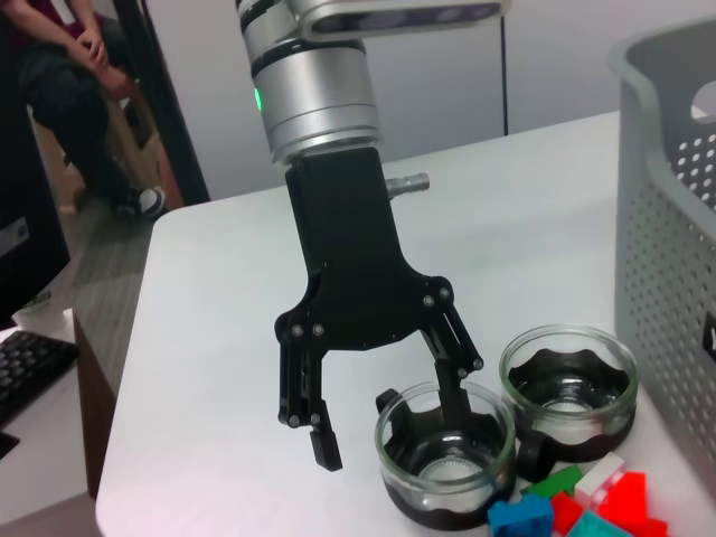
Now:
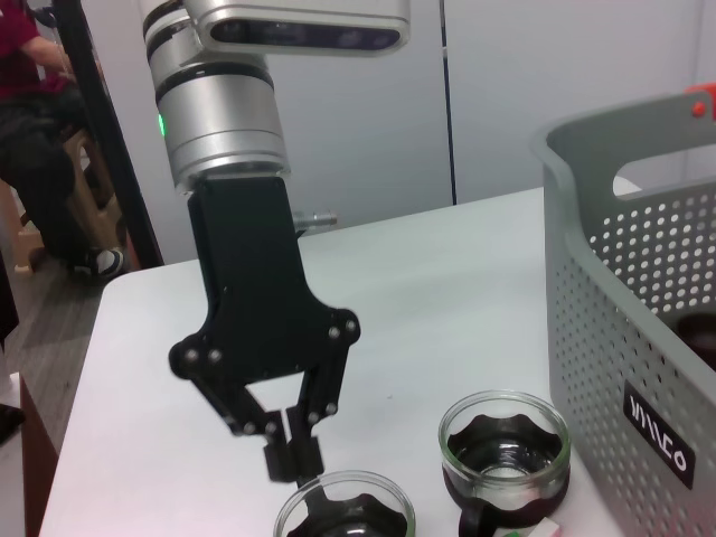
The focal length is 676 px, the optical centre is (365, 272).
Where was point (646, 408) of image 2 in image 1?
out of view
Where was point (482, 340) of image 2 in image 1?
[540, 275]
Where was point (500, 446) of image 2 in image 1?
[563, 381]
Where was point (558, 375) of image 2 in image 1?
[626, 309]
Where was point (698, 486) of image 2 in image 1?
out of view
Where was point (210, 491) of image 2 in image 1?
[269, 422]
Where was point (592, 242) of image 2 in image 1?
[671, 167]
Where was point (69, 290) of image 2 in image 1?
[114, 229]
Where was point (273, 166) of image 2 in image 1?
moved
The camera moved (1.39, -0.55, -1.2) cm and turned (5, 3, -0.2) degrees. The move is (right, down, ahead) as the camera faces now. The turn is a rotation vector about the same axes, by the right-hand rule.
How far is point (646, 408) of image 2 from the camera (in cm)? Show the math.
In image 1: out of view, so can't triangulate
Depth by eye ≈ 31.3 cm
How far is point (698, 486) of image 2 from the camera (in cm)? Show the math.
In image 1: out of view, so can't triangulate
Depth by eye ≈ 28.4 cm
